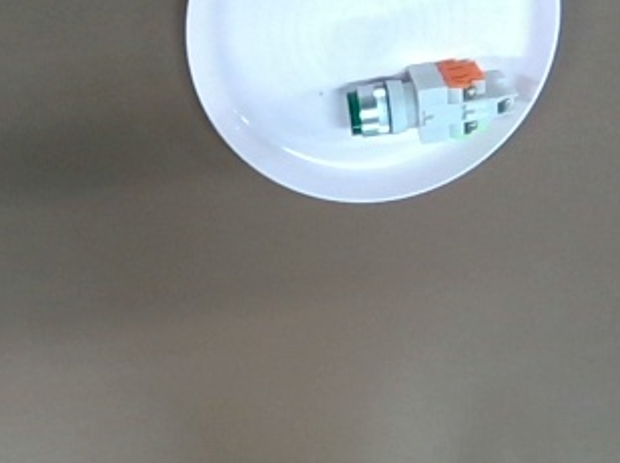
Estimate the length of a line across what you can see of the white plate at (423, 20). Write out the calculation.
Actual span ≈ 18.5 cm
Edge pixels: (187, 20), (558, 20)
Apparent span = 558 − 187 = 371 px
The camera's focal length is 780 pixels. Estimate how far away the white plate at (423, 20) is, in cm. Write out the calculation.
Distance from the camera = focal length × actual span / apparent span = 780 × 18.5 / 371 = 38.9 cm
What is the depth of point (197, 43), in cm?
39.7
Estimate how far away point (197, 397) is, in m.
0.53
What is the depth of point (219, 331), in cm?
50.2
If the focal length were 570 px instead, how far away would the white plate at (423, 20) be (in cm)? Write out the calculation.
Distance from the camera = focal length × actual span / apparent span = 570 × 18.5 / 371 = 28.4 cm
